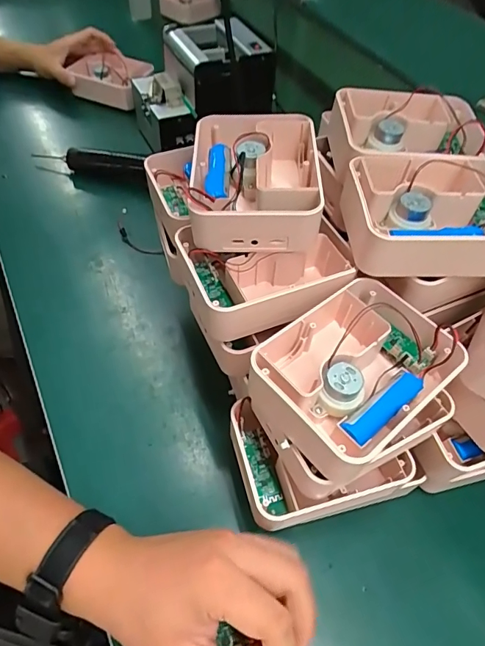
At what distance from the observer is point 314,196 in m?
0.330

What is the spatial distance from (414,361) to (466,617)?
22.0 cm

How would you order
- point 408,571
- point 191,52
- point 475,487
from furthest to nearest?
point 191,52, point 475,487, point 408,571

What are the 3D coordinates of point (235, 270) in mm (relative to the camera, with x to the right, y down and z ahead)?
(-5, -40, 341)

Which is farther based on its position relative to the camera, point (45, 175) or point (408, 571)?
point (45, 175)

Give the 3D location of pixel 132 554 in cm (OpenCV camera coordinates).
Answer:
(-7.6, 16.0, 30.8)

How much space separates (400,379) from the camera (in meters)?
0.300

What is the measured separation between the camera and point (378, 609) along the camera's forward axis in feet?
1.179

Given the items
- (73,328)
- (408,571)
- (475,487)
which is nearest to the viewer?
(408,571)

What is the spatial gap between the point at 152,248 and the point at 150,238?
0.050ft

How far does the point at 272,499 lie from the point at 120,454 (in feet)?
0.522

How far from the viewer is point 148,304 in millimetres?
529

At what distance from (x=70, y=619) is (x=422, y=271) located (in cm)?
34.9

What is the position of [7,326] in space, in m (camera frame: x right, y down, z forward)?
(-0.374, 0.005, 0.710)

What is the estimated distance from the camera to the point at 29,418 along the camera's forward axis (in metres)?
1.039

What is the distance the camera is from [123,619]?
28.5cm

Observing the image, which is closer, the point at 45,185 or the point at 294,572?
the point at 294,572

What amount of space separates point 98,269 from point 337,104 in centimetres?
34.1

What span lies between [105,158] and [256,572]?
1.901ft

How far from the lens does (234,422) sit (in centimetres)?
36.3

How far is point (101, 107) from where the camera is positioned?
2.633ft

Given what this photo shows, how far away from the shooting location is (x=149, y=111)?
65.3 cm

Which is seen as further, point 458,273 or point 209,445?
point 209,445
